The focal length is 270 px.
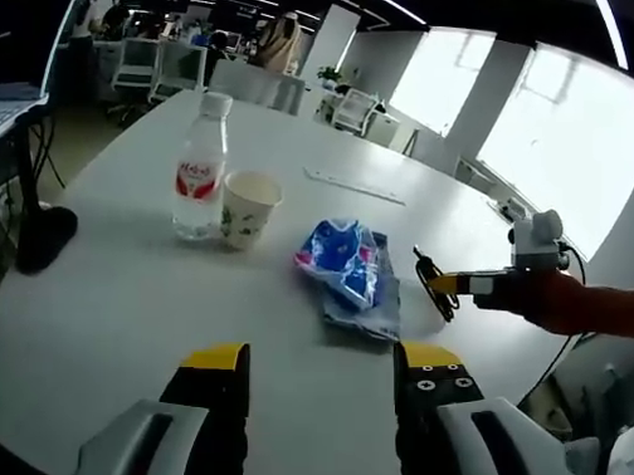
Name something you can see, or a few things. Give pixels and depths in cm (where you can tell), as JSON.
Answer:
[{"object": "paper cup", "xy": [249, 206], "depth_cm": 28.1}, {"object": "long pale strip", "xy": [352, 185], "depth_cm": 64.5}, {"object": "white table", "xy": [113, 307], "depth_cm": 19.2}, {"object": "water bottle", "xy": [196, 181]}, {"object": "blue packet", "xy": [346, 259], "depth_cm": 33.5}]

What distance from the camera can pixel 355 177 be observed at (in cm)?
69.9

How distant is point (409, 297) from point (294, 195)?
27.4 centimetres

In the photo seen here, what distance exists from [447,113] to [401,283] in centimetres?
346.1

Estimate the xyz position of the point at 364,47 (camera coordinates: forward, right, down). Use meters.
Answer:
(4.853, 1.055, -4.326)

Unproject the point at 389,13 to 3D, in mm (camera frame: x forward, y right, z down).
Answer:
(3529, 1340, -4211)

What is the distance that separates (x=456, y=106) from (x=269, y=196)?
352.7 centimetres

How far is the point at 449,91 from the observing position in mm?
2905

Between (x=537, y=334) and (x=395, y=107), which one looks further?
(x=395, y=107)

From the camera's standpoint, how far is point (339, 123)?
3200 millimetres

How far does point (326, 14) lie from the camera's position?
4133 millimetres

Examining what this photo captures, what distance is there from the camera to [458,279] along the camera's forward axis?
0.298 m

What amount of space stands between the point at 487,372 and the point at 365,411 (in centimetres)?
23.2

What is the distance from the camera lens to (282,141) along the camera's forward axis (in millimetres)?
711

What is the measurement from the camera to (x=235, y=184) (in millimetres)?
312

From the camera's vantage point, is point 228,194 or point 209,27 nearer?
point 228,194

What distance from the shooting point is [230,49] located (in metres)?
2.544

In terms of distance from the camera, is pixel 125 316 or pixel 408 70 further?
pixel 408 70
